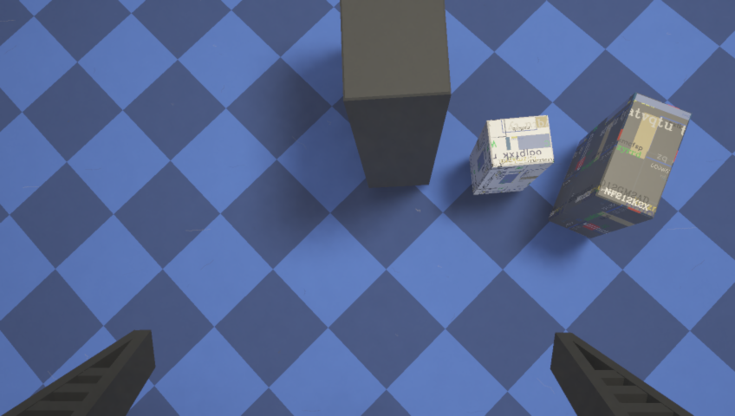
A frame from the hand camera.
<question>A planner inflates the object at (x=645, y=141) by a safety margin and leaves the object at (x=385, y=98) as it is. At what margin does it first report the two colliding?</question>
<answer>Around 82 millimetres</answer>
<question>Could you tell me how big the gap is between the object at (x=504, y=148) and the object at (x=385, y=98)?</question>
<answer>Around 29 millimetres</answer>
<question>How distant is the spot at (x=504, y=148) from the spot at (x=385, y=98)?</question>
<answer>Around 105 millimetres</answer>
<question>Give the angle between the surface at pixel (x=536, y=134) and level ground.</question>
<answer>Around 0 deg</answer>
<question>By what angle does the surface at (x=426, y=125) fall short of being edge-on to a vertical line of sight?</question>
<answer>Around 0 deg</answer>
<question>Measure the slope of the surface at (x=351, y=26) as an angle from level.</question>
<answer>Around 0 deg</answer>
